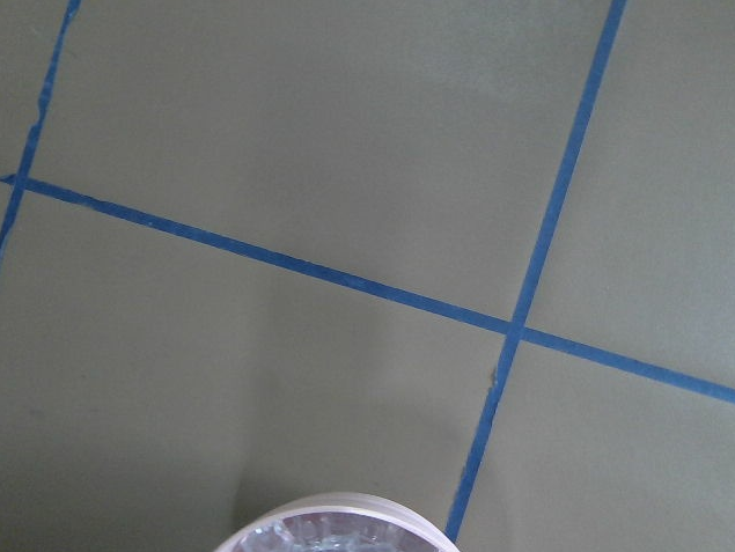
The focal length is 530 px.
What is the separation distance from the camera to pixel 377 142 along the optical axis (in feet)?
1.31

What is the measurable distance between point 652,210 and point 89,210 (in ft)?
1.39

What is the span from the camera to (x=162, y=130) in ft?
1.36

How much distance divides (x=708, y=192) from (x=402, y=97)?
9.08 inches

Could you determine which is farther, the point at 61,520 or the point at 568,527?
the point at 61,520

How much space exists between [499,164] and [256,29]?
0.21 meters

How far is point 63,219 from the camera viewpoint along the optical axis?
0.42 metres

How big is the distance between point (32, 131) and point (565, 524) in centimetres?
50.7

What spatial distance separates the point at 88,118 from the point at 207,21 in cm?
12.1

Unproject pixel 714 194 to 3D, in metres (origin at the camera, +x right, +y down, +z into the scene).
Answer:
(0.248, -0.058, 0.379)

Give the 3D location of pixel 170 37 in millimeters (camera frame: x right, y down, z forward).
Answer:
(-153, -185, 415)

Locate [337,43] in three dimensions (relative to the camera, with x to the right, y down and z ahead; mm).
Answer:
(-23, -176, 404)

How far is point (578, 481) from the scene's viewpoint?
1.272 ft

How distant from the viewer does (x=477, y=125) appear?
15.51 inches

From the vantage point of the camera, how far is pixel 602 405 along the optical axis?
0.39m

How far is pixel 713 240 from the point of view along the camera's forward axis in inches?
14.94

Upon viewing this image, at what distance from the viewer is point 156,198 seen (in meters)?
0.42

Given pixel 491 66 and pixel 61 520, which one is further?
pixel 61 520

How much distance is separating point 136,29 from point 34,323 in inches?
9.65

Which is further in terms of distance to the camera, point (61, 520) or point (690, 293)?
point (61, 520)

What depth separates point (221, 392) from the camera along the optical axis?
1.349 feet
